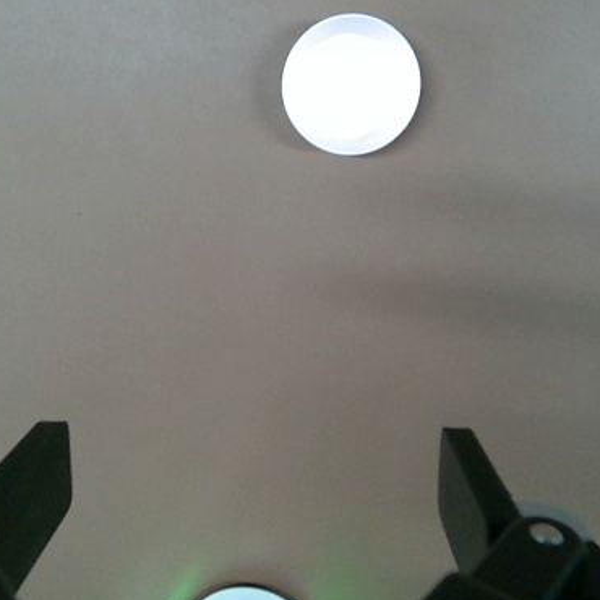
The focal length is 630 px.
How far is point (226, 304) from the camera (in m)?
0.634
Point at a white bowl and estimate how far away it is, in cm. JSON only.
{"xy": [349, 83], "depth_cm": 57.9}
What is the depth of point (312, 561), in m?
0.690
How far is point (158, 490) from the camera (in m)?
0.681
